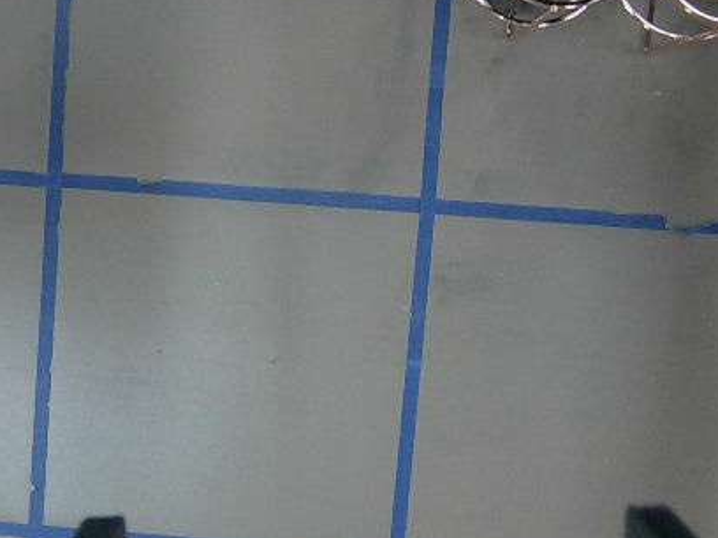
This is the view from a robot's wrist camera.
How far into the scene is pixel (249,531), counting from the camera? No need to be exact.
about 0.55 m
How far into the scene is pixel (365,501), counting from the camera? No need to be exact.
about 0.55 m
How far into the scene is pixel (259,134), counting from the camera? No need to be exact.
about 0.52 m
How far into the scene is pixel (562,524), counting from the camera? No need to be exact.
about 0.56 m
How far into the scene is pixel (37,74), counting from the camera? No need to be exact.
about 0.51 m
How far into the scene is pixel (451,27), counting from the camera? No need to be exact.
about 0.51 m
